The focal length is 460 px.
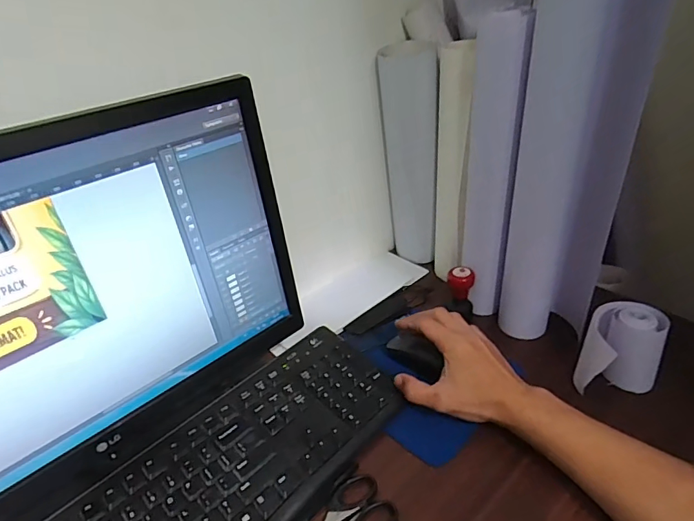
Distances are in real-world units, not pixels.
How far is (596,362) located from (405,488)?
241 mm

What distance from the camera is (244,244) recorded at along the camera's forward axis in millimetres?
441

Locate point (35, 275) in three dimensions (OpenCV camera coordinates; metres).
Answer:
(-0.223, 0.010, 0.327)

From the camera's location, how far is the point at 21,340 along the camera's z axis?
334mm

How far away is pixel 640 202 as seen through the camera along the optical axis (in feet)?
2.55

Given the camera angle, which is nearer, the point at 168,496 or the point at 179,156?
the point at 179,156

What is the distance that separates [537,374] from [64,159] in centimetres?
55.9

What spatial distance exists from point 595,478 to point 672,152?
499 millimetres

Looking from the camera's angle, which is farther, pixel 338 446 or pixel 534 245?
pixel 534 245

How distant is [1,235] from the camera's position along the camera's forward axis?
306 mm

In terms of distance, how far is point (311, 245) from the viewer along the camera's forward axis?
2.334 feet

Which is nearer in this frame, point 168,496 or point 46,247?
point 46,247

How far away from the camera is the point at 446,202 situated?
653 millimetres

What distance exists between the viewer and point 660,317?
18.79 inches

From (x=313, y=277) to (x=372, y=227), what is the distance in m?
0.13

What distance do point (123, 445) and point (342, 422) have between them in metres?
0.23

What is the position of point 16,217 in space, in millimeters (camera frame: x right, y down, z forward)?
(-224, -29, 308)

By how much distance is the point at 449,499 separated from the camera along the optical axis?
0.42 m

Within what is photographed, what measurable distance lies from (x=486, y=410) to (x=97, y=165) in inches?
16.04

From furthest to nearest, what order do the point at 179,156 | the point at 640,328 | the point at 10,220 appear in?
the point at 640,328
the point at 179,156
the point at 10,220

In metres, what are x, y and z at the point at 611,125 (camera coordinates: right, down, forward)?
(0.255, -0.130, 0.440)

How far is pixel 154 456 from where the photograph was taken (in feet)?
1.47

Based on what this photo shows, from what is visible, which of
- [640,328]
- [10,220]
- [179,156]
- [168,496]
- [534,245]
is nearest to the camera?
[10,220]
